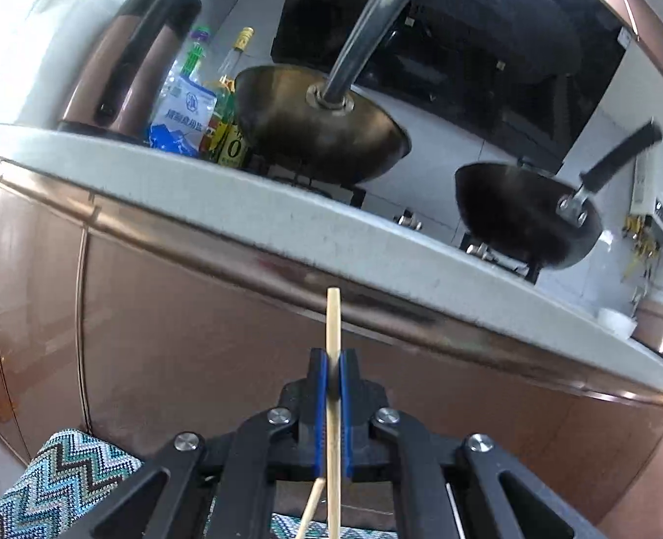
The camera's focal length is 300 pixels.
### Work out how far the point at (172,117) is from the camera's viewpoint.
40.2 centimeters

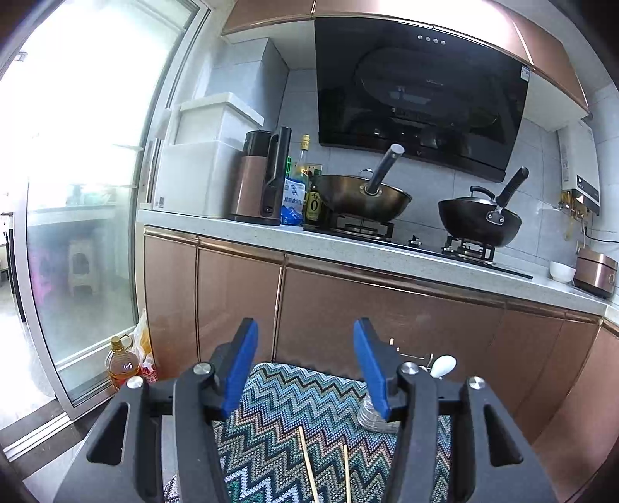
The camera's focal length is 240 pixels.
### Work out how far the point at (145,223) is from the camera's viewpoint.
64.5 centimeters

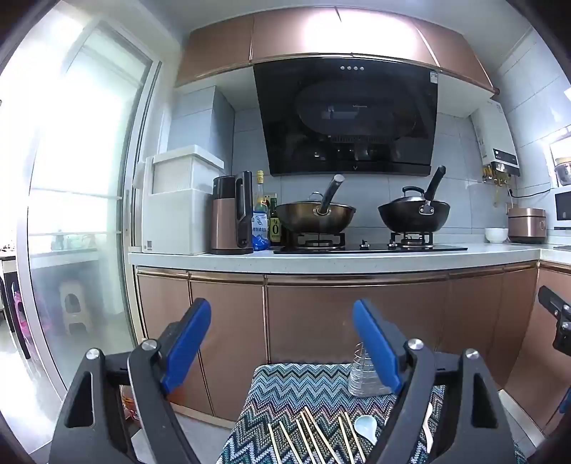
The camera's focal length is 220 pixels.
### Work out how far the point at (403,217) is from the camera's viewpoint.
72.3 centimeters

